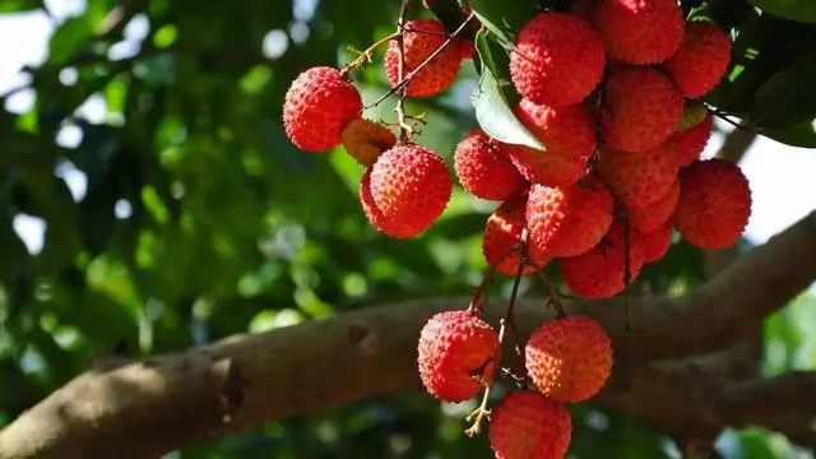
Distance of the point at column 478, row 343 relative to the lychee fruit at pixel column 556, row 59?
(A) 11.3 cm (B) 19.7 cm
(A)
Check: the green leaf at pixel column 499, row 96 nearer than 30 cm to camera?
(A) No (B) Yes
(A)
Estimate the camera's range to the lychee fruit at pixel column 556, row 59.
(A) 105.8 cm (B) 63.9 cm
(B)
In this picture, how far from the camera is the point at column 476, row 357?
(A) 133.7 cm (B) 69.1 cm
(B)
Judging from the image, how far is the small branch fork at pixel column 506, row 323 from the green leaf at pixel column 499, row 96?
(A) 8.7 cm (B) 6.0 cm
(A)
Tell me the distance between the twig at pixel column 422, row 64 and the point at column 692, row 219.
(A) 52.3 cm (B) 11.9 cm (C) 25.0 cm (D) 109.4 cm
(B)
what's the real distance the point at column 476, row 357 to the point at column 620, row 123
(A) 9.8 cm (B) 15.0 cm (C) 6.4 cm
(A)
